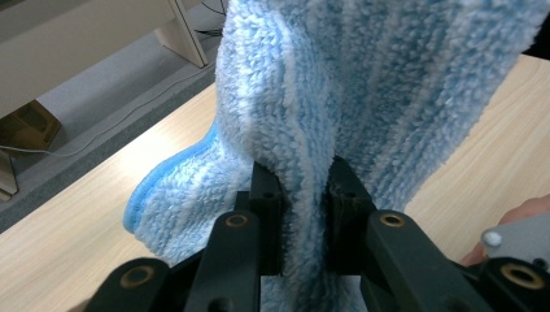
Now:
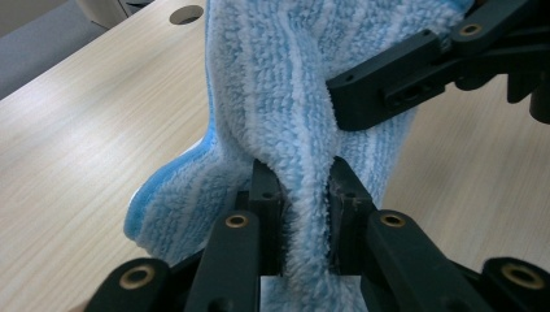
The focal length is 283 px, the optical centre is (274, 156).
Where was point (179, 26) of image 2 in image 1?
hidden
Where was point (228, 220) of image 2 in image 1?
on the gripper
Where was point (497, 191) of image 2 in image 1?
out of view
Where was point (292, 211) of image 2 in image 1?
moved
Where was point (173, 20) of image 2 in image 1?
hidden
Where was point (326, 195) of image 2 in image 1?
moved
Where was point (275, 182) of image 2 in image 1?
on the gripper
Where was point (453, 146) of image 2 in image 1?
hidden
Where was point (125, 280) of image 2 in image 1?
on the gripper
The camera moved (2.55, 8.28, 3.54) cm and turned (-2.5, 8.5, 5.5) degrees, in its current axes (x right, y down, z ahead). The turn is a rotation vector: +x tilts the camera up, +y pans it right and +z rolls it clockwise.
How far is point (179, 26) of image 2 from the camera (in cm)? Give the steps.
Match in image 1: hidden, so can't triangulate
Depth ≈ 38.4 cm
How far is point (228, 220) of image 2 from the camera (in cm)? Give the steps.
Match in image 1: it moves with the camera, so can't triangulate
Depth ≈ 6.9 cm
